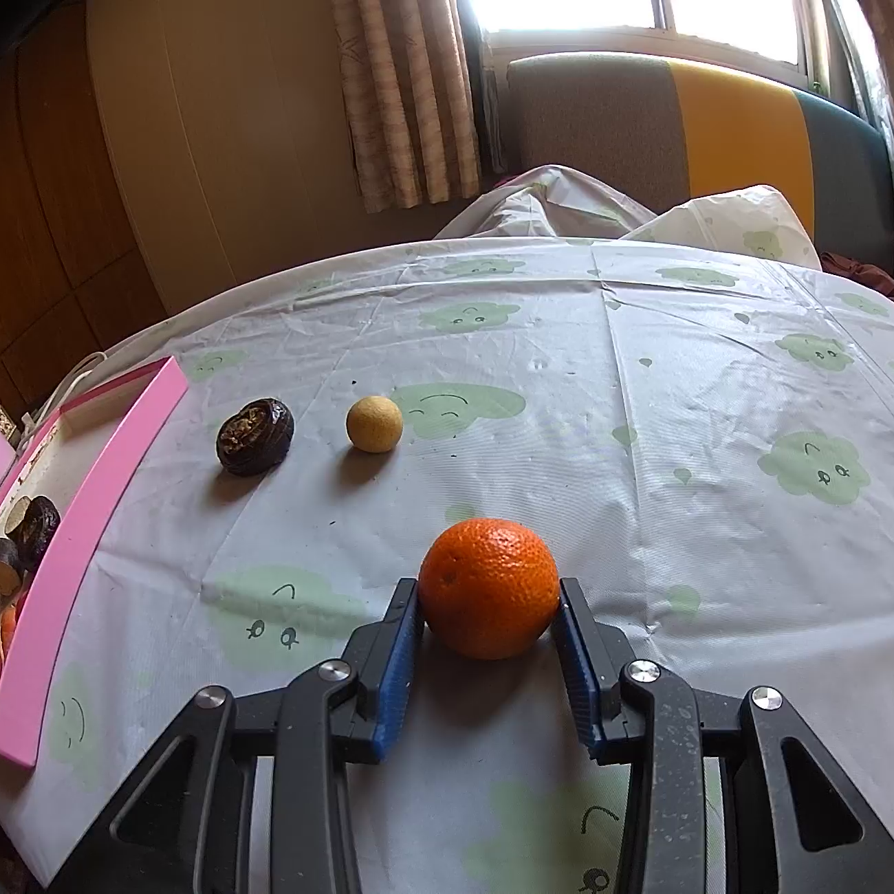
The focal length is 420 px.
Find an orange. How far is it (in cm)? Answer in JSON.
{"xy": [489, 589], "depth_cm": 9.8}
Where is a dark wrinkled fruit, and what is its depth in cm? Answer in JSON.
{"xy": [256, 435], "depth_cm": 17.7}
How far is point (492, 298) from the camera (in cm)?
28.2
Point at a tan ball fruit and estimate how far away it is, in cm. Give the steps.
Pixel: (374, 425)
Endpoints: (374, 395), (374, 454)
Span in pixels = 454 - 395 = 59 px
Actual span ≈ 2.6 cm
Distance from the camera = focal length · actual span / span in pixels = 420 · 2.6 / 59 = 18.5 cm
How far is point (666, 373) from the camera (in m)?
0.201
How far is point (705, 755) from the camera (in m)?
0.063
